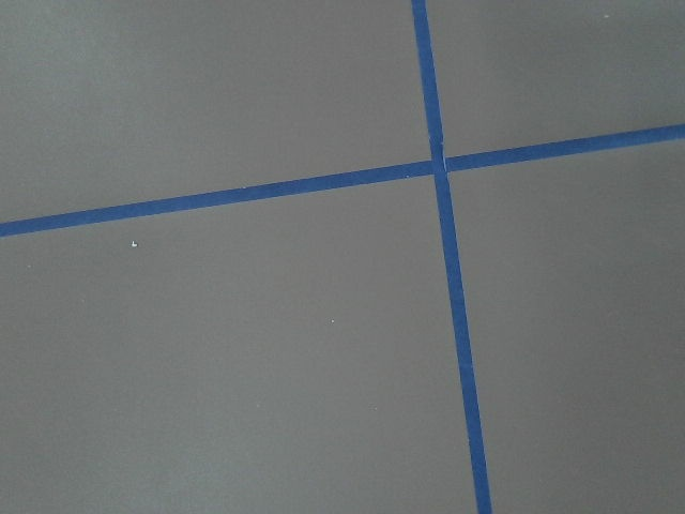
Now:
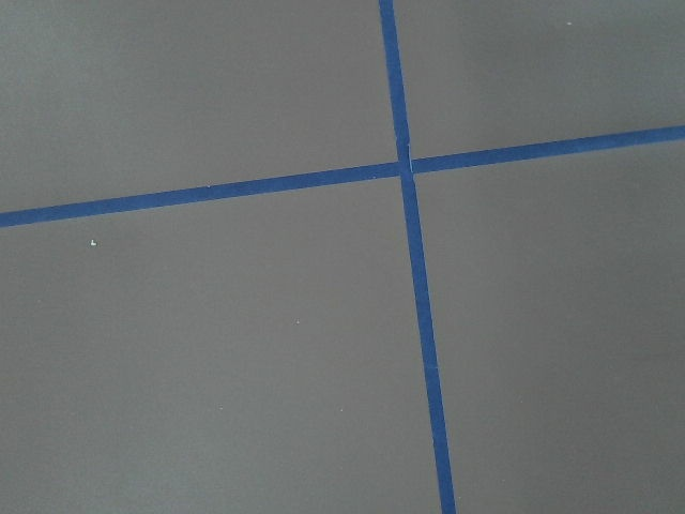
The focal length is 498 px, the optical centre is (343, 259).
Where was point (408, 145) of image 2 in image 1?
[441, 143]
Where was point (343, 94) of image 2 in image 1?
[375, 94]
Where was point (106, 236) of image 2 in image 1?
[146, 237]
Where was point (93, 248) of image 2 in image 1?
[134, 250]
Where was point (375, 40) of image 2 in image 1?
[407, 39]
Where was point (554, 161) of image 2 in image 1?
[592, 157]
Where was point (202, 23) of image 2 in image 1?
[237, 27]
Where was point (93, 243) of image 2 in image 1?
[134, 244]
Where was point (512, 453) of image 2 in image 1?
[549, 453]
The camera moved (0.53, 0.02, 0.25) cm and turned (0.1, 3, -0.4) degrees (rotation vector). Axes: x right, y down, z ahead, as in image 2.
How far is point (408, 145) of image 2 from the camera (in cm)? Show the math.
Same point in image 1: (441, 143)
Lens distortion: small
Corrected for the turn = (441, 143) rotated by (-0.1, -3, 0.4) degrees = (415, 146)
Shift in x = 415 - 408 = 7 px, too small to triangulate
Estimated depth ≈ 34.2 cm
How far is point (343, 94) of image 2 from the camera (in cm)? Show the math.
Same point in image 1: (375, 94)
Lens distortion: small
Corrected for the turn = (375, 94) rotated by (-0.1, -3, 0.4) degrees = (350, 95)
Shift in x = 350 - 343 = 7 px, too small to triangulate
Estimated depth ≈ 34.2 cm
